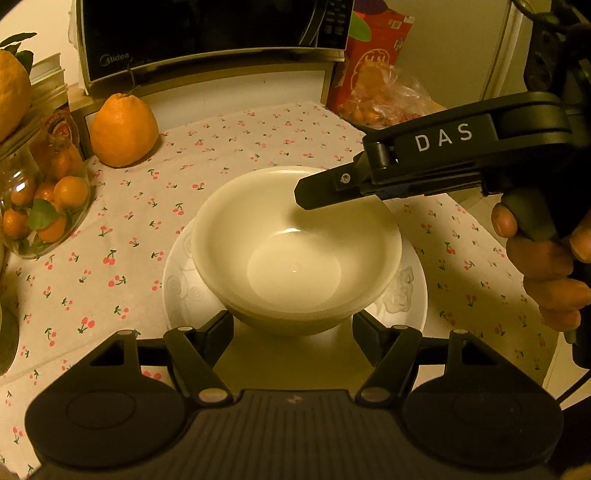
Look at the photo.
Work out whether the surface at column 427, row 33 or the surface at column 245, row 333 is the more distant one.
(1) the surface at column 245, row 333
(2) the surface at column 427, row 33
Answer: 2
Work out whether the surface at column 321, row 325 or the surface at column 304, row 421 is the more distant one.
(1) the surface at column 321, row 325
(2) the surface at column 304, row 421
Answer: 1
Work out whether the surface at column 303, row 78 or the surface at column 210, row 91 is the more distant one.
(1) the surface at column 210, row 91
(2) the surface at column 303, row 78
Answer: 2
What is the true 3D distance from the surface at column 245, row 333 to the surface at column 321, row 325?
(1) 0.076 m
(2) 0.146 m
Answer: 1
